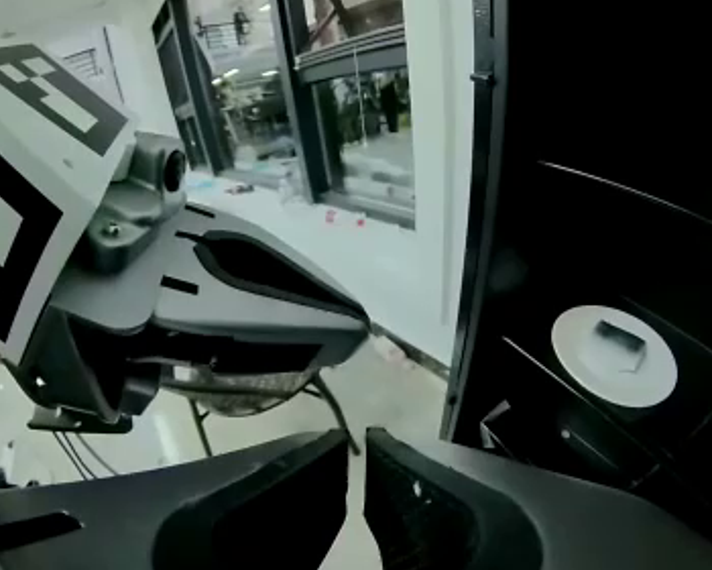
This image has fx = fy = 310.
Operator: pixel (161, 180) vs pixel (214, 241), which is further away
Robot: pixel (214, 241)
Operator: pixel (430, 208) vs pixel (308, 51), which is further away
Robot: pixel (308, 51)
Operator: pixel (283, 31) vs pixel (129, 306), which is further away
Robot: pixel (283, 31)
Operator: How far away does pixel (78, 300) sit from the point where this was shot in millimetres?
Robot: 68
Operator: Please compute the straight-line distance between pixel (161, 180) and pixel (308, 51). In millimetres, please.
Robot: 1533
